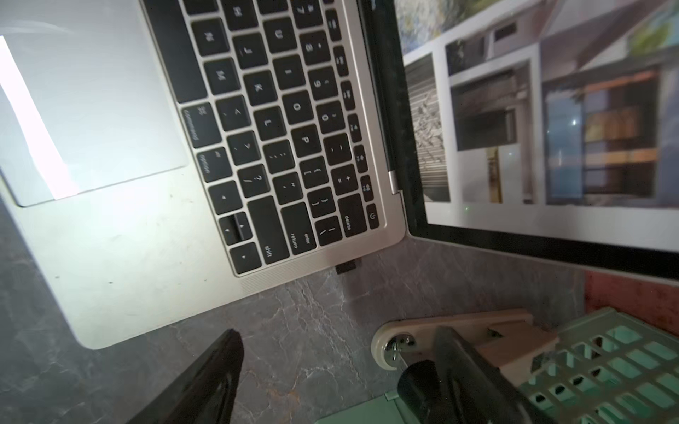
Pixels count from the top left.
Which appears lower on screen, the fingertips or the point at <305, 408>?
The point at <305, 408>.
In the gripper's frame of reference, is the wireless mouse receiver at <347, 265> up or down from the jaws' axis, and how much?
Down 2.5 centimetres.
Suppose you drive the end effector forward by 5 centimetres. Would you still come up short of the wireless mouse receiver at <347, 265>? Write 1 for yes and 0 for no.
1
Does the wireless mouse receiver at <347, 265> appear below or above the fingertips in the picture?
Above.
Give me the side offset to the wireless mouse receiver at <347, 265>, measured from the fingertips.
Right 0.8 centimetres.
